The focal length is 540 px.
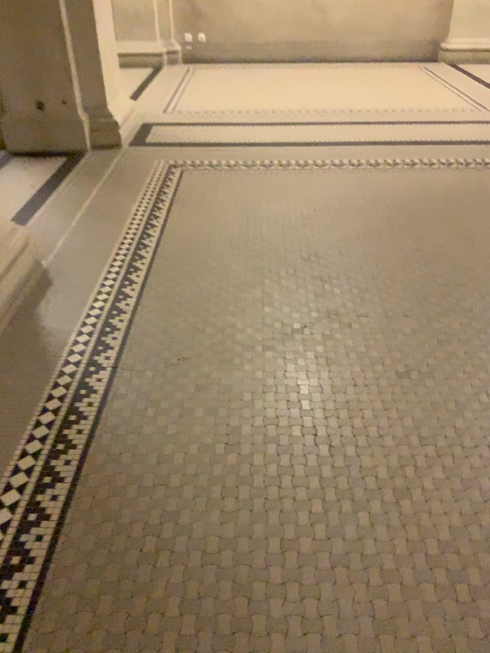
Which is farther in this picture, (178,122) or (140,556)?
(178,122)

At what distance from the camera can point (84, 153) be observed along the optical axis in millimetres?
4141

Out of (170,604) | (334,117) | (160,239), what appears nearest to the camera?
(170,604)

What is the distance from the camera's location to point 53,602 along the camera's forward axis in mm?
1251

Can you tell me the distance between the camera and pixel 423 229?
292cm

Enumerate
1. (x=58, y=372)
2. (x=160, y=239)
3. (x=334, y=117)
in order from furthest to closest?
(x=334, y=117) → (x=160, y=239) → (x=58, y=372)

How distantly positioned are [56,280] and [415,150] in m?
2.94

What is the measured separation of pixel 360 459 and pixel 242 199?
6.89ft

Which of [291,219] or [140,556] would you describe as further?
[291,219]

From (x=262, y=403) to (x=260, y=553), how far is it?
0.55m

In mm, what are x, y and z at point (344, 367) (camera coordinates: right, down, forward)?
(364, 173, 1951)

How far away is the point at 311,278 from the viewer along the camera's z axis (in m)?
2.50

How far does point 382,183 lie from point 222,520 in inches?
107

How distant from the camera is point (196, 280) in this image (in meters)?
2.49

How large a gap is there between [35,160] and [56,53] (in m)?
0.76

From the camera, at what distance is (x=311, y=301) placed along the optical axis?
7.65 ft

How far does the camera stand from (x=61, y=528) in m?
1.41

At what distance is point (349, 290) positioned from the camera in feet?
7.87

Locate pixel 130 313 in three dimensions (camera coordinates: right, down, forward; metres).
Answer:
(-0.48, -0.02, 2.26)

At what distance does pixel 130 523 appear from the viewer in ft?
4.65

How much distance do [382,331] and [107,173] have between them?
243 centimetres

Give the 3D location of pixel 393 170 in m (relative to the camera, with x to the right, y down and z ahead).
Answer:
(1.04, -1.04, 3.76)

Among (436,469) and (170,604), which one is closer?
(170,604)
